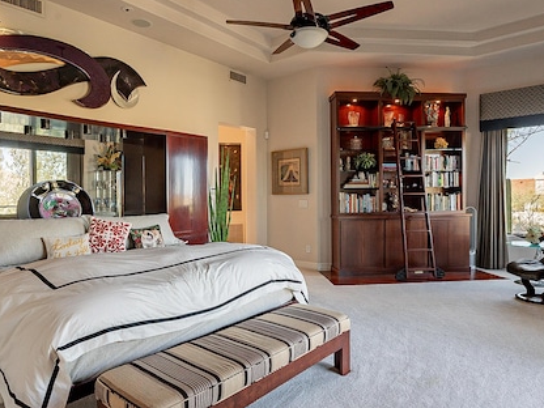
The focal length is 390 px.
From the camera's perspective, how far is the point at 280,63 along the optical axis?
5.80m

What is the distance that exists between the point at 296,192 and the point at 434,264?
2.32 meters

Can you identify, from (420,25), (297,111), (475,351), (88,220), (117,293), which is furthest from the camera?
(297,111)

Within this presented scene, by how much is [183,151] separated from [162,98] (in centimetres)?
79

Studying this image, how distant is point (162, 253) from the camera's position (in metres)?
2.92

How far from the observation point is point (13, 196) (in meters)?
3.58

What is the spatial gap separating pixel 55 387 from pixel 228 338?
2.72ft

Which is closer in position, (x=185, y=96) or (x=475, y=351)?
(x=475, y=351)

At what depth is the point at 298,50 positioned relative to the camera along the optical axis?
5458mm

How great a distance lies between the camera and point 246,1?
15.1ft

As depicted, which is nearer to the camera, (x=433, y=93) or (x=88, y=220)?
(x=88, y=220)

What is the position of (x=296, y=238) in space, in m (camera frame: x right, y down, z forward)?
(0.39, 0.57, 6.34)

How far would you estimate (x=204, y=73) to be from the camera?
5.61 m

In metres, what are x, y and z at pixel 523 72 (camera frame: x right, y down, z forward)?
(3.70, -1.93, 5.72)

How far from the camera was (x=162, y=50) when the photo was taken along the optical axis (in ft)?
16.5

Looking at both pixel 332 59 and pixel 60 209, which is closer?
pixel 60 209

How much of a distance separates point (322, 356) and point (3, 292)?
6.07 ft

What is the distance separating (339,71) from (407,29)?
111 centimetres

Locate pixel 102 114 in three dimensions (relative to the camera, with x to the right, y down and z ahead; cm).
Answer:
(-193, -102, 440)

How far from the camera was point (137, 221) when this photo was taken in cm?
386

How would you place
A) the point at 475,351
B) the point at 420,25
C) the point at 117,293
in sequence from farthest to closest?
the point at 420,25
the point at 475,351
the point at 117,293

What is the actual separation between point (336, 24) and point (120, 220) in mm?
2587

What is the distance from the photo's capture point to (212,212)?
18.3ft
